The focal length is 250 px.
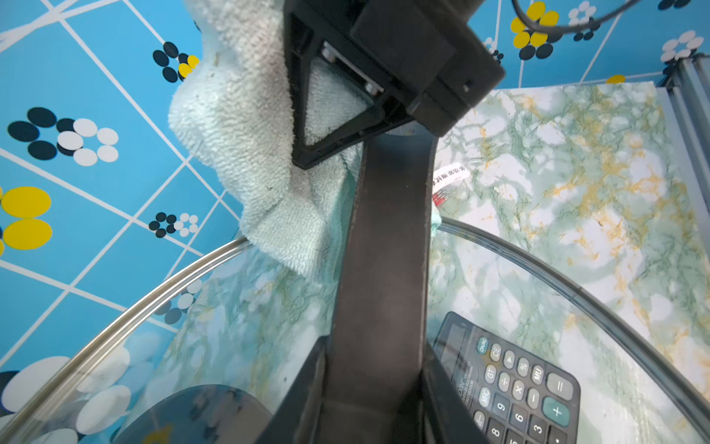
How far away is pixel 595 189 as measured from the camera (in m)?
0.362

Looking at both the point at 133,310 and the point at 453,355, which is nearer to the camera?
the point at 133,310

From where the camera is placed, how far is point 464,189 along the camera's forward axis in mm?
423

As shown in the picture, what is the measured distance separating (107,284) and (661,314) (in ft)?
2.293

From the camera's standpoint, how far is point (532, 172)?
0.405 m

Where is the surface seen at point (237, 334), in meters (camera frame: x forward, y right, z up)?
(0.405, -0.211, -0.192)

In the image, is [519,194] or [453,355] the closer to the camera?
[453,355]

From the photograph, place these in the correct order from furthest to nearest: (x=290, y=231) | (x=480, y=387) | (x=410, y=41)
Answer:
1. (x=480, y=387)
2. (x=290, y=231)
3. (x=410, y=41)

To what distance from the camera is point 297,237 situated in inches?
5.91

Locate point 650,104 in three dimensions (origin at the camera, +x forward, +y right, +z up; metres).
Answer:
(0.409, 0.470, 0.161)

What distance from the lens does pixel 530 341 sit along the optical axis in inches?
11.54

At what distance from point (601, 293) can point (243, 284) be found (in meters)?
0.528

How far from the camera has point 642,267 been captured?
0.298 meters

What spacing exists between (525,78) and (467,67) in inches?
23.62

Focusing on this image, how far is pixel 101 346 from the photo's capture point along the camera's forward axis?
0.151 meters

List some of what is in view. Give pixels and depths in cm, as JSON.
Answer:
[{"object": "white printed tag", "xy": [452, 174], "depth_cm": 44.5}, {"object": "cloth", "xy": [237, 127], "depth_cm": 9.5}, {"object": "tabletop", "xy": [576, 153], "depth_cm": 40.0}, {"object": "calculator", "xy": [519, 384], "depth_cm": 26.1}, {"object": "pot lid", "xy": [115, 326], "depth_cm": 15.2}]

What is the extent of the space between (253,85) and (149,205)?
423 mm

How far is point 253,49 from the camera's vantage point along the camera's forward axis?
0.083 m
